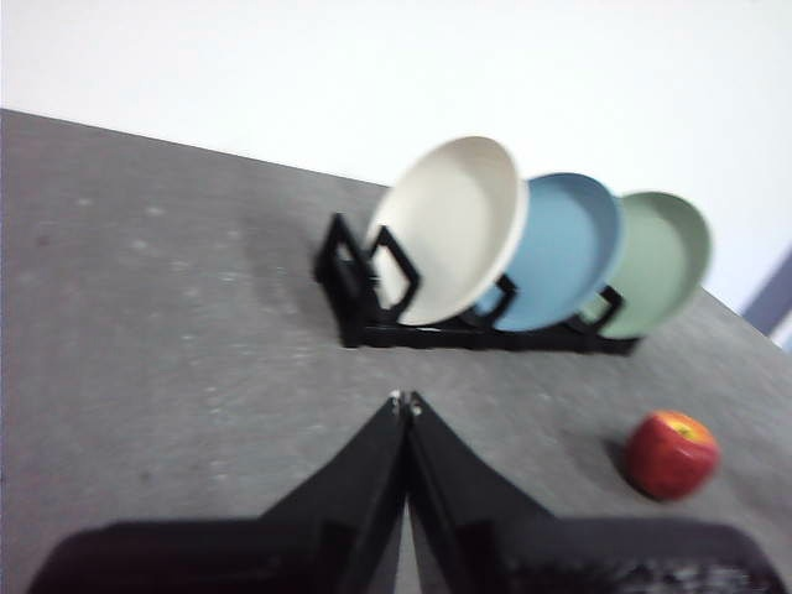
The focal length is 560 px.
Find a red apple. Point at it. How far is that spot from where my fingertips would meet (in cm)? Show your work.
Where the fingertips would meet: at (404, 411), depth: about 13.3 cm
Red apple: at (672, 451), depth: about 47.3 cm
Ahead = object depth - fingertip depth = 47.3 - 13.3 = 34.0 cm
Right of the fingertips: about 22.4 cm
Down from the fingertips: about 10.2 cm
Distance = sqrt(ahead^2 + right^2 + down^2) = sqrt(34.0^2 + 22.4^2 + 10.2^2) = 42.0 cm
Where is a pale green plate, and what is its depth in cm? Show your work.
Location: (661, 269)
Opposite edges: (649, 330), (671, 195)
Span in pixels = sqrt((671 - 649)^2 + (330 - 195)^2) = 137 px
Real span: about 17.3 cm
Depth = focal length * real span / span in pixels = 560 * 17.3 / 137 = 70.7 cm
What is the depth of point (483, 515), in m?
0.079
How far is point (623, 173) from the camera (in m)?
1.092
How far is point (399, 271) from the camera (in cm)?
59.3
